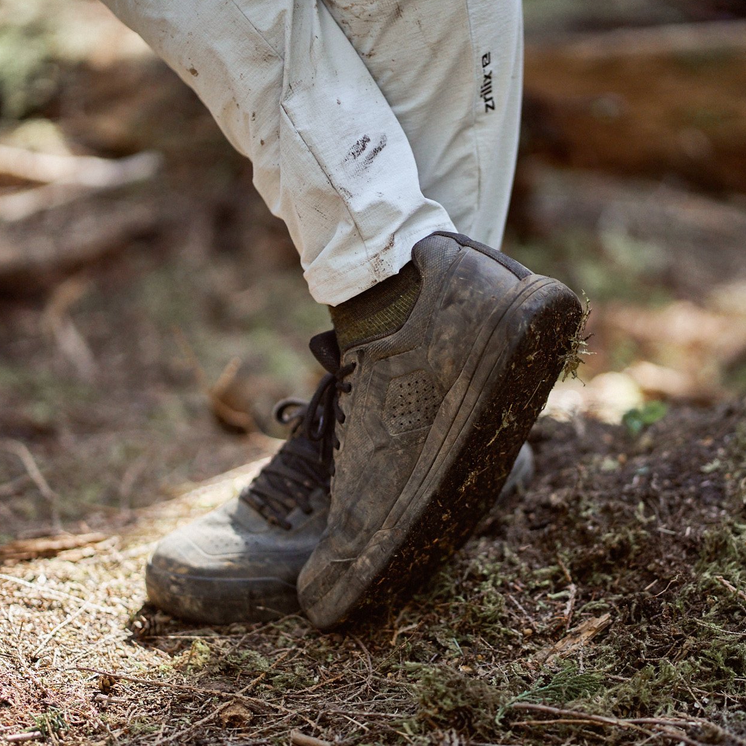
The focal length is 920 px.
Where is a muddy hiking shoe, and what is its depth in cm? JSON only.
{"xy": [429, 414], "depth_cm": 57.9}
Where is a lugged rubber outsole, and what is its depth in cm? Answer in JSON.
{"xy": [479, 449], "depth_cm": 56.3}
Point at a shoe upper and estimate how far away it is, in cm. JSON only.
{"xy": [405, 398], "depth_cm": 58.8}
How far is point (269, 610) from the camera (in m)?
0.646
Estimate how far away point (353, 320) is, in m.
0.610
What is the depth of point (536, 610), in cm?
60.1
